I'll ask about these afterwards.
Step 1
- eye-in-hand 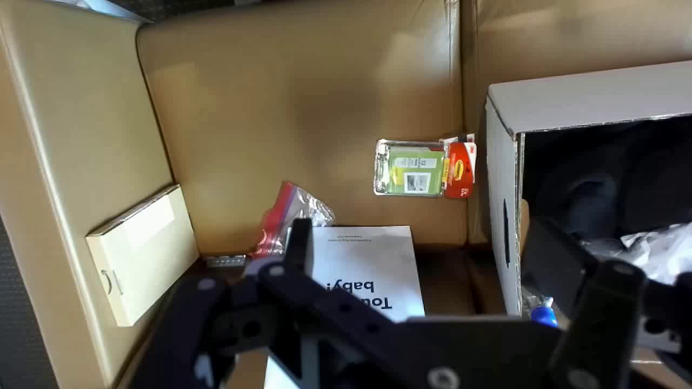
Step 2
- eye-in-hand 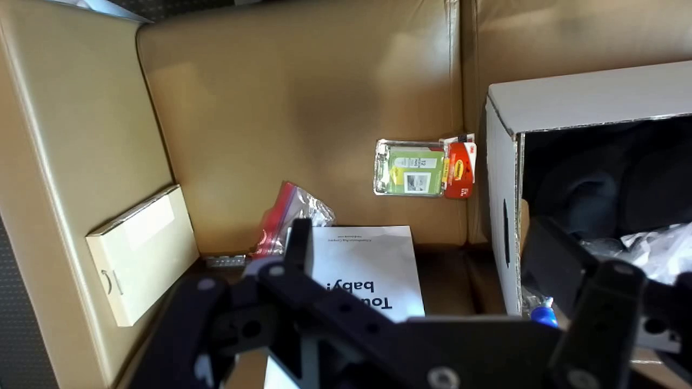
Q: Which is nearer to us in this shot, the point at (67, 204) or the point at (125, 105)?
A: the point at (67, 204)
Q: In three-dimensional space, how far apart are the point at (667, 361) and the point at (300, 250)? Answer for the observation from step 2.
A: roughly 11.3cm
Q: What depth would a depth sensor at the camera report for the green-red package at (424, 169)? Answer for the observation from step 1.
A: roughly 68.3cm
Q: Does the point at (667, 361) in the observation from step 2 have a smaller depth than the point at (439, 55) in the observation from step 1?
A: yes
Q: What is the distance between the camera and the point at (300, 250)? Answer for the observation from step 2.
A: roughly 13.0cm
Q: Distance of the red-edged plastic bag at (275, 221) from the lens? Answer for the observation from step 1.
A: roughly 76.1cm
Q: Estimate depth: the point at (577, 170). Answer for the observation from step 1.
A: roughly 46.6cm
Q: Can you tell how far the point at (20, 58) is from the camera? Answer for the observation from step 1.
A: roughly 51.4cm
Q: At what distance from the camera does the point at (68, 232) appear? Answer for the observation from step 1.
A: roughly 57.2cm
